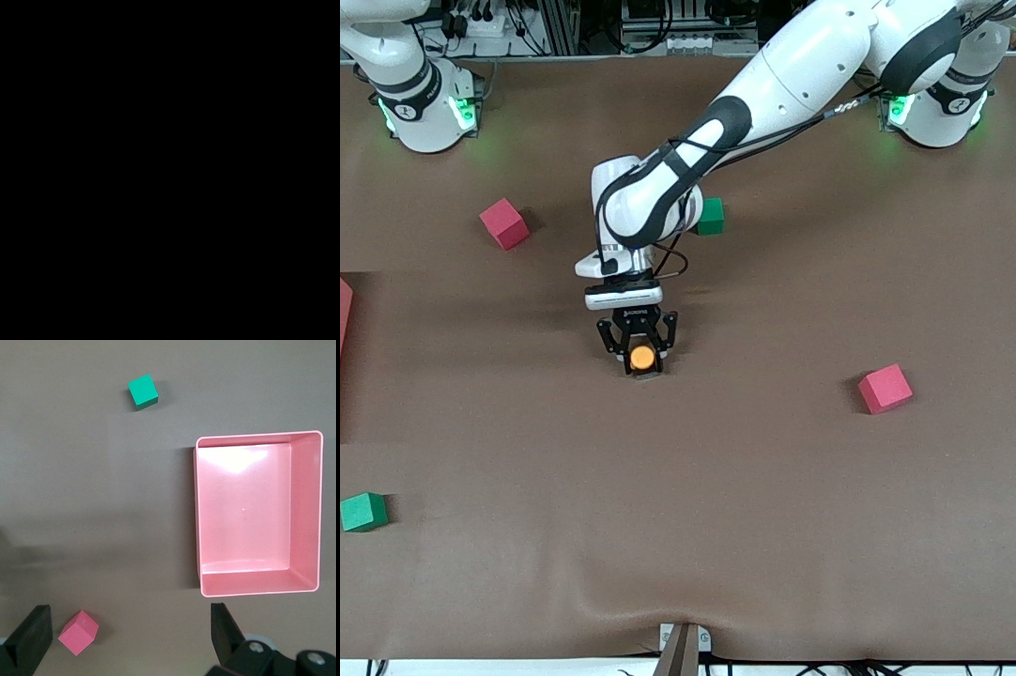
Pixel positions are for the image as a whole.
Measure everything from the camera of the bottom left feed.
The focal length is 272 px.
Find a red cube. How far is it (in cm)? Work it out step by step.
Position in the image: (78, 633)
Edges: (68, 621), (89, 643)
Span in pixels = √((89 - 68)² + (643 - 621)²) = 30 px
Actual span ≈ 7.3 cm
Distance from the camera = focal length × actual span / span in pixels = 272 × 7.3 / 30 = 66.2 cm
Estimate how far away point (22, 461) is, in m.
0.624
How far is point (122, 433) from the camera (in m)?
0.612
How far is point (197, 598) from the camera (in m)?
0.661
